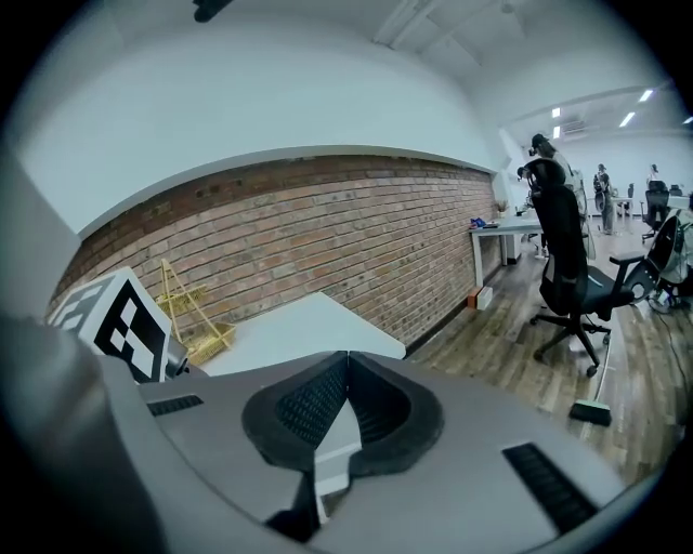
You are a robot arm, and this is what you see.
<question>Length of the straight line joining the brick wall at (x=357, y=216) and point (x=237, y=224)? I need it in meters.</question>
<answer>0.622</answer>
<question>How much distance separates the camera from point (x=325, y=210)? I need it in meters.</question>
<answer>0.822</answer>
<question>If you stretched a string from point (x=325, y=210) straight to point (x=474, y=345), how long would it be? I need it in meters.</question>
<answer>1.399</answer>
<question>Work out how far the brick wall at (x=357, y=216) is from the camera's viewpoint. I need it in meters.</question>
<answer>0.904</answer>
